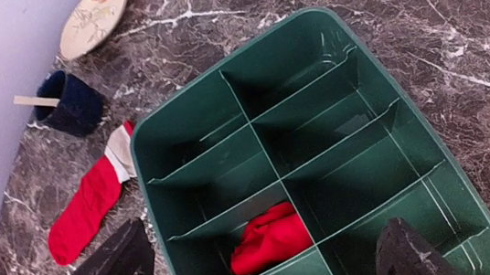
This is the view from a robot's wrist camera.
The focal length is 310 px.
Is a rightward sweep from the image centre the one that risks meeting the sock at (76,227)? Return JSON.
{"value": "no"}
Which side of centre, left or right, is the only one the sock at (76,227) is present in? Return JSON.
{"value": "left"}
